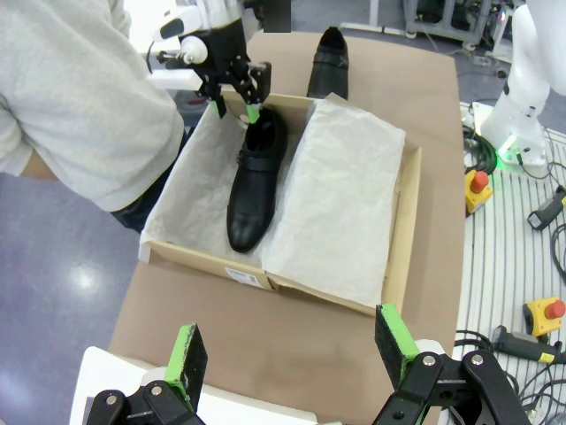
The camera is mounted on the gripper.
[request] Hey, can you tell me if the shoe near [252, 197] is narrower than 3 cm?
(1) No
(2) Yes
[reply] 1
[request] To end up at the tissue-lined box near [186, 227], should the white tissue paper near [329, 245] be nudged left or right?
(1) left
(2) right
[reply] 1
[request] How far should the shoe near [252, 197] move left/right, up/down and forward/back, in the camera's frame, to reach where the white tissue paper near [329, 245] is?
(1) 13 cm to the right, 8 cm up and 8 cm back
(2) 13 cm to the left, 8 cm up and 8 cm back
(3) 13 cm to the right, 8 cm down and 8 cm back
(4) 13 cm to the left, 8 cm down and 8 cm back
[reply] 3
